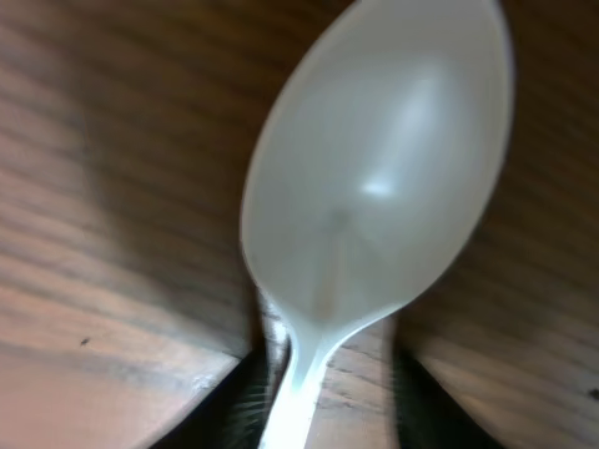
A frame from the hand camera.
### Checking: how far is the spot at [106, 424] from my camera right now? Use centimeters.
10.6 cm

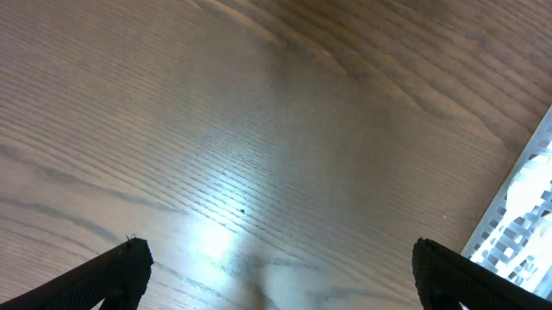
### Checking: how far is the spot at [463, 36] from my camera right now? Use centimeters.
23.8 cm

